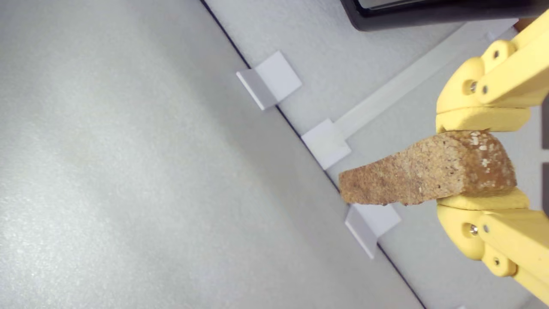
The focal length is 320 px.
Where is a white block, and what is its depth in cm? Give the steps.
Pixel: (323, 138)
Endpoints: (315, 127), (338, 160)
Apparent span = √((338 - 315)² + (160 - 127)²) = 40 px
Physical span ≈ 7.0 cm
Distance = focal length × physical span / apparent span = 320 × 7.0 / 40 = 56.0 cm
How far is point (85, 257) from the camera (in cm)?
31.3
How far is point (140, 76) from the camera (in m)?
0.42
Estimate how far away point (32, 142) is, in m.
0.33
